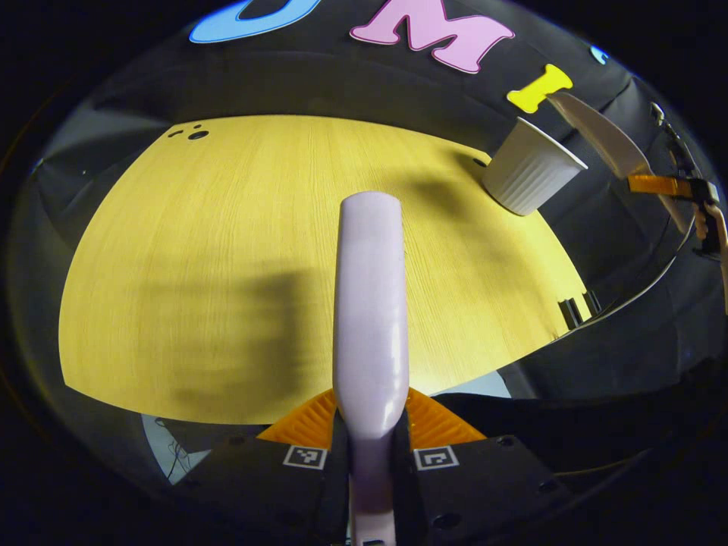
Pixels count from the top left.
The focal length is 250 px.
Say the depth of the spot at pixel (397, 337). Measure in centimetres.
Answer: 11.1 centimetres
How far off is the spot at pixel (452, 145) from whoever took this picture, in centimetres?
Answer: 68.4 centimetres
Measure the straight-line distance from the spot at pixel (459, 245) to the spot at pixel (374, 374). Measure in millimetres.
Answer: 357 millimetres
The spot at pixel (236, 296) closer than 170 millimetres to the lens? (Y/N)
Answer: N
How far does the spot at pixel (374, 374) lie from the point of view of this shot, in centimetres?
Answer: 10.2 centimetres
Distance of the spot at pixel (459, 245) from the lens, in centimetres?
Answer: 40.1 centimetres
